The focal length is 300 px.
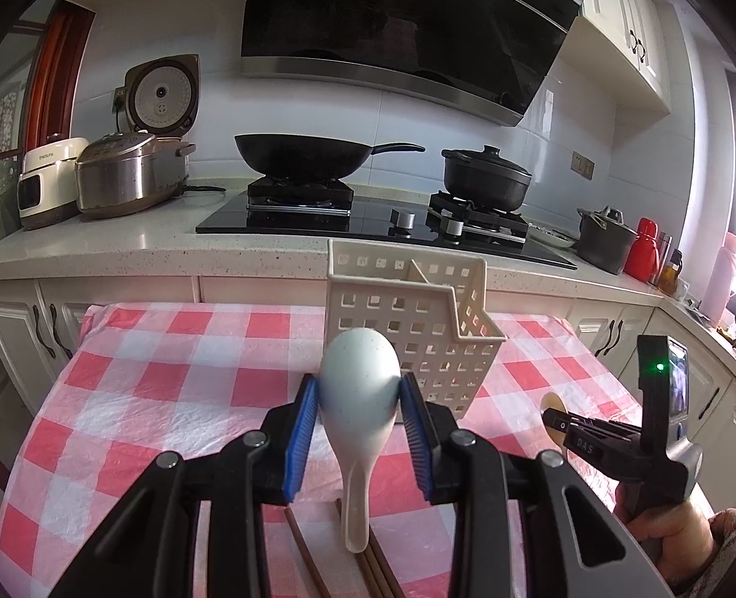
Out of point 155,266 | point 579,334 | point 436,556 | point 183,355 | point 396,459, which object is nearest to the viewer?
point 436,556

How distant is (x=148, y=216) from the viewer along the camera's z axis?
473 millimetres

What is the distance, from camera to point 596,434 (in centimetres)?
15.2

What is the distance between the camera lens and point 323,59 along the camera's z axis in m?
0.614

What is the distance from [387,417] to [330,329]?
9.8cm

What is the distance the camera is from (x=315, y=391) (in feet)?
0.373

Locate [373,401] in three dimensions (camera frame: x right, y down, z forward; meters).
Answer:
(0.002, 0.040, 0.112)

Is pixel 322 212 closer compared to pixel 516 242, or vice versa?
pixel 322 212

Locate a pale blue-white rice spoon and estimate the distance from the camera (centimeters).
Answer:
(359, 378), 11.4 centimeters

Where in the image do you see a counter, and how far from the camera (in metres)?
[119,242], 0.340 metres

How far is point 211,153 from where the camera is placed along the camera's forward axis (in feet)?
2.505

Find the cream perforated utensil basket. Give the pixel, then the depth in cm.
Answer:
(410,324), 20.6 cm

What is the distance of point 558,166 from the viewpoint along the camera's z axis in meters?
1.012

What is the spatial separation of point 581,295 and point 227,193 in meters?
0.920

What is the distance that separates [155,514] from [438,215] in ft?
2.607

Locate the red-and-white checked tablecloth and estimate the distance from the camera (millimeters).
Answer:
[167,378], 256 millimeters

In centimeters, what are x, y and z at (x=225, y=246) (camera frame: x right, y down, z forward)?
(-18.5, -6.9, 35.5)

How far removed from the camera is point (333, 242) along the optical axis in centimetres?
25.0

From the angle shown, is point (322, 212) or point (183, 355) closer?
point (183, 355)

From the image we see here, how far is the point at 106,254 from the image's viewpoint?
30.3cm

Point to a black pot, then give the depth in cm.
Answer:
(487,176), 60.4 cm

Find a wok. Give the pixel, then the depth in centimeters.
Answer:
[303, 154], 50.0 centimeters

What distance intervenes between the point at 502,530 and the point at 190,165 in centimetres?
104.3
